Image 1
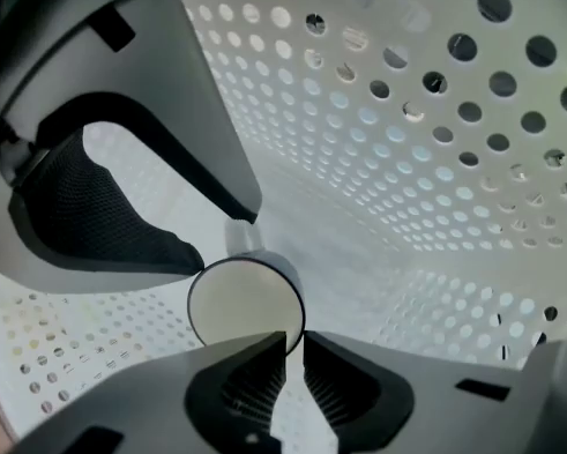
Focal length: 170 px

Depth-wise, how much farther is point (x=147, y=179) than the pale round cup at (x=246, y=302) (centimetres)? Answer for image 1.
13.4cm
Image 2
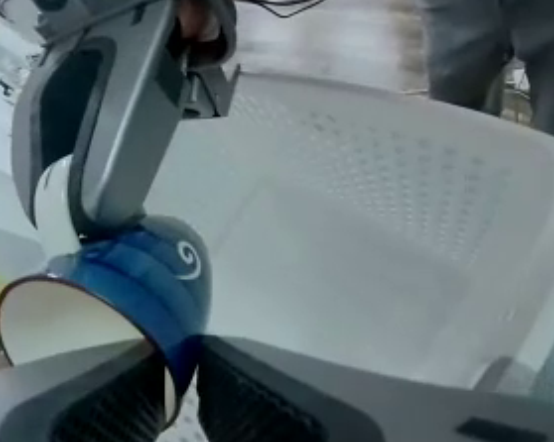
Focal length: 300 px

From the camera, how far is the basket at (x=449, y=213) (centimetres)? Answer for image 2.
23.1cm
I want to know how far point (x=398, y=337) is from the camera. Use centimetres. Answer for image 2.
30.6cm
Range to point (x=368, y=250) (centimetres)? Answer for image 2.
34.9cm
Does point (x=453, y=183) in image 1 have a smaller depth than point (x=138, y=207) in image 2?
yes
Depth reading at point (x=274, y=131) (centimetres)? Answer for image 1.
14.5cm
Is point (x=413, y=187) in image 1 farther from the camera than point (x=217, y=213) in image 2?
no
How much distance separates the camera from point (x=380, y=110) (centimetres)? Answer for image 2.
17.6cm
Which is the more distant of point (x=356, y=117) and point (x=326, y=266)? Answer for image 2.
point (x=326, y=266)
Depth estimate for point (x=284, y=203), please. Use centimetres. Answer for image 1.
19.3cm
